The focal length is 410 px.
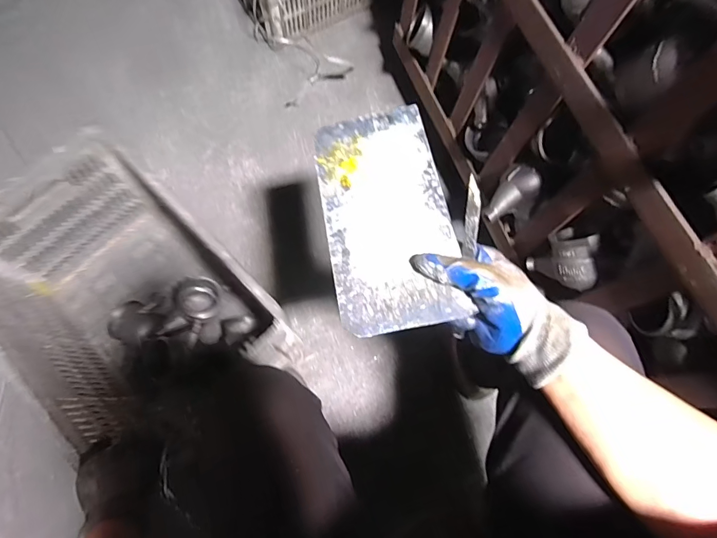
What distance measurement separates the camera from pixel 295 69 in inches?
40.01

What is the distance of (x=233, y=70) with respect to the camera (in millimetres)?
1010

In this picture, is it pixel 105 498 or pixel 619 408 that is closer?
pixel 619 408

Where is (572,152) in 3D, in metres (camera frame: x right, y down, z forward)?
(0.284, -0.155, 0.553)

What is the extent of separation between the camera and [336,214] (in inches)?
15.95

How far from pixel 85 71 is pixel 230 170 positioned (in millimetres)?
490

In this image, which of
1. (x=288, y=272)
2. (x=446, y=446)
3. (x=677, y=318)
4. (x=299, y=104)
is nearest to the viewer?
(x=677, y=318)

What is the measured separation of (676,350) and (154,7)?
1362 mm

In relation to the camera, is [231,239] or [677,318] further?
[231,239]

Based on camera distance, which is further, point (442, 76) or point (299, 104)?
point (299, 104)

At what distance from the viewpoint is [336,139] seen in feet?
1.44

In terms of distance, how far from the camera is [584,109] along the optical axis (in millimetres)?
490

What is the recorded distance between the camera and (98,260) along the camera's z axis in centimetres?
83.9

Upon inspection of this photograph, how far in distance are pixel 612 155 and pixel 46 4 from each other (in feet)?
4.53

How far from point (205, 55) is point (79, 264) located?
60.6cm

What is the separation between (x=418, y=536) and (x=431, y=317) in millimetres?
536

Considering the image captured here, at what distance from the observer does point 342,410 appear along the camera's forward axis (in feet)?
2.56

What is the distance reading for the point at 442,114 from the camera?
834mm

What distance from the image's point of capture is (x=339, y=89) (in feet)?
3.33

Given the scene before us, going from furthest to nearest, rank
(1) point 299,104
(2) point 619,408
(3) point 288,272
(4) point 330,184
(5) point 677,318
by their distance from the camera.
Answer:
(1) point 299,104 → (3) point 288,272 → (5) point 677,318 → (4) point 330,184 → (2) point 619,408

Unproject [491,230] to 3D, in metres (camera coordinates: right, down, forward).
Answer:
(0.253, -0.074, 0.785)

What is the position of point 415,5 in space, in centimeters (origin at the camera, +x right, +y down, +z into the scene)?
(11.0, -51.8, 80.3)

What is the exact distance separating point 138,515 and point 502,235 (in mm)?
695
